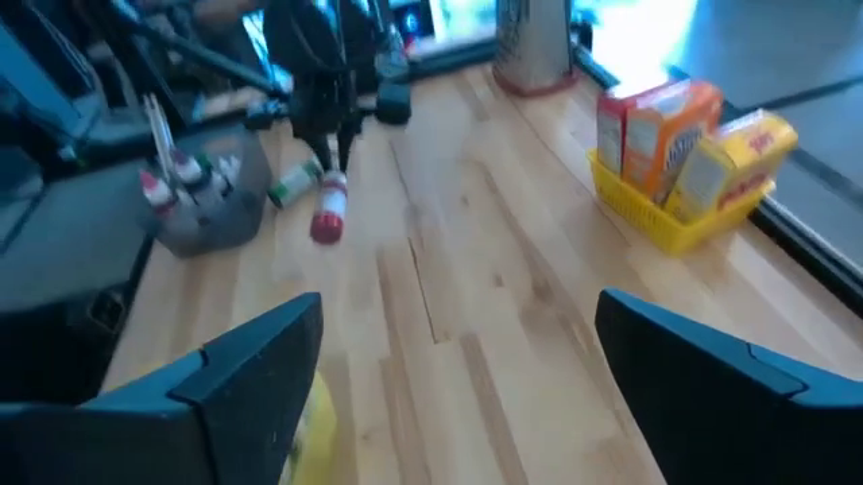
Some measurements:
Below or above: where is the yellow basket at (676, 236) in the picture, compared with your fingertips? above
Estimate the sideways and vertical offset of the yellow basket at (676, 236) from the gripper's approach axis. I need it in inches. 9.0 inches right, then 3.6 inches down
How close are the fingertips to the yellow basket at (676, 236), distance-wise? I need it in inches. 15.4 inches
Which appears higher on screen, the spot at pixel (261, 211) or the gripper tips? the spot at pixel (261, 211)
